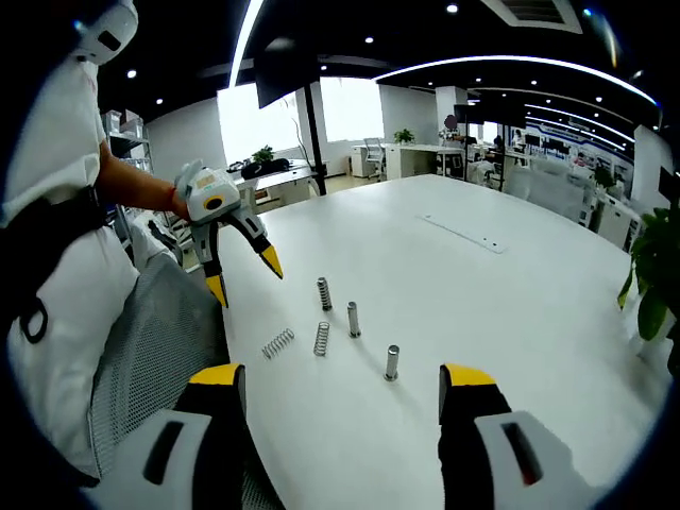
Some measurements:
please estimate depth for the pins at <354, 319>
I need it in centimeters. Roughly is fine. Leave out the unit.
29
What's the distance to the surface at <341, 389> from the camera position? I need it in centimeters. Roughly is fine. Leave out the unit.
24
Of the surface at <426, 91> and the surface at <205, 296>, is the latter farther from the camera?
No
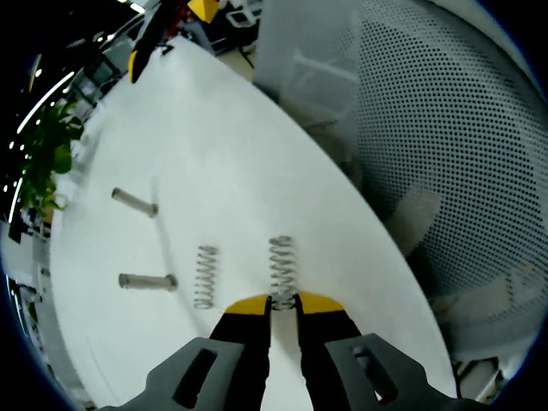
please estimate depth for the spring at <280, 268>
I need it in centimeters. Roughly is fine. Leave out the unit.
13
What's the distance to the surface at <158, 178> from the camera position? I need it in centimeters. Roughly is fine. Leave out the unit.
19
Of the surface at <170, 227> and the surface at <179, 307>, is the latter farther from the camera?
No
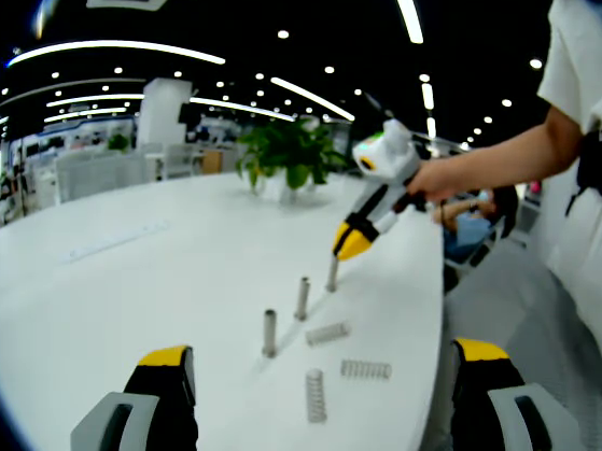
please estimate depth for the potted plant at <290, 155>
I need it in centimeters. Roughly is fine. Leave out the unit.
70
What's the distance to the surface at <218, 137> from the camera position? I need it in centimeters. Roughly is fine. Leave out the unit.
536
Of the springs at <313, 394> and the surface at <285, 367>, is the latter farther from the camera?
Yes
